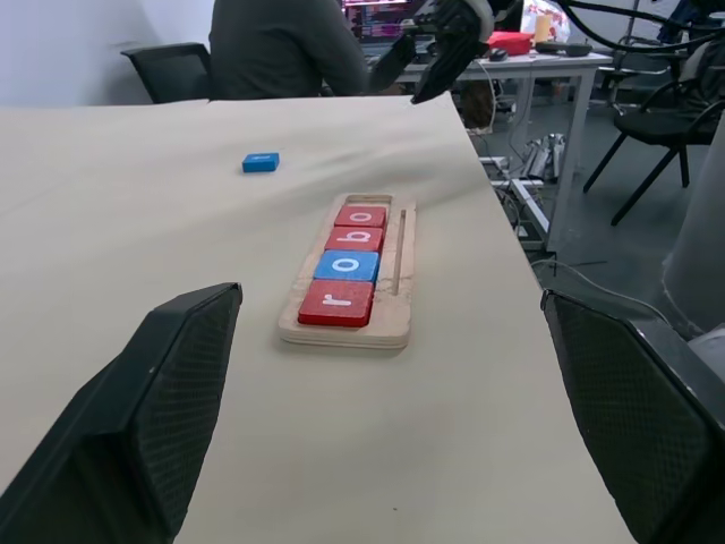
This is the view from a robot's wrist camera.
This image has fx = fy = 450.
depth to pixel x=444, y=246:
309mm.
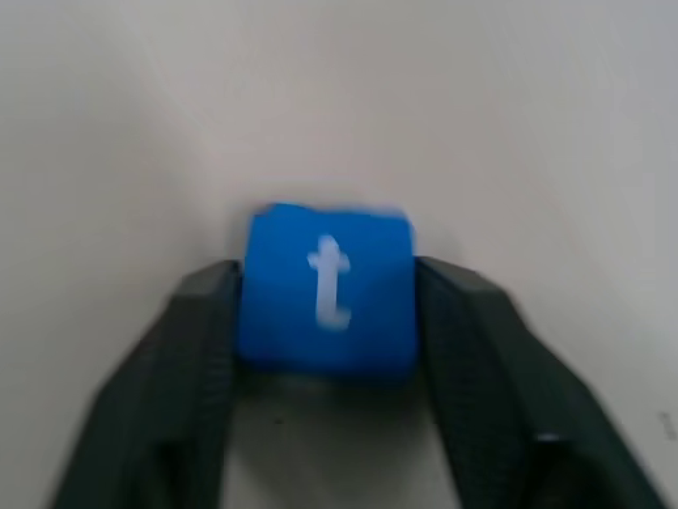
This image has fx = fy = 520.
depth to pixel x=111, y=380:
65mm.
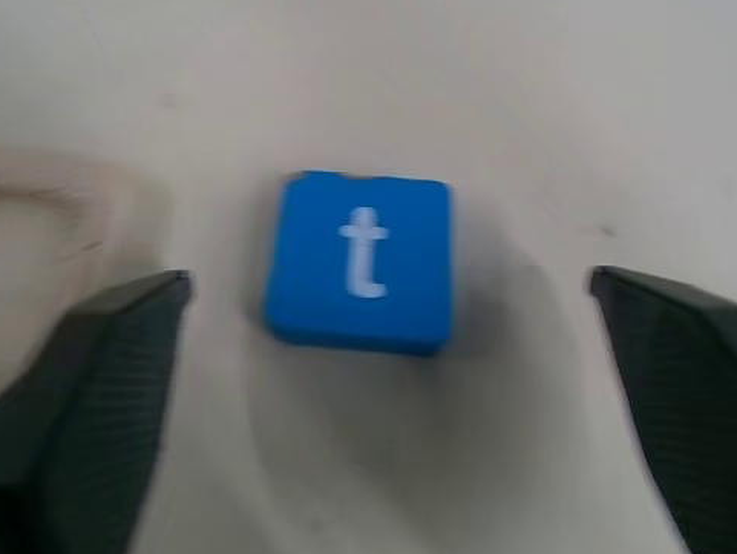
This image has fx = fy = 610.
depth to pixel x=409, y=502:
108mm.
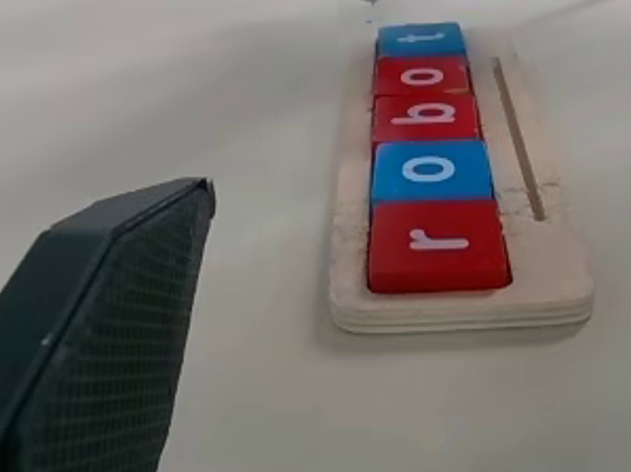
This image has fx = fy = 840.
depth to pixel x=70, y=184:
292mm.
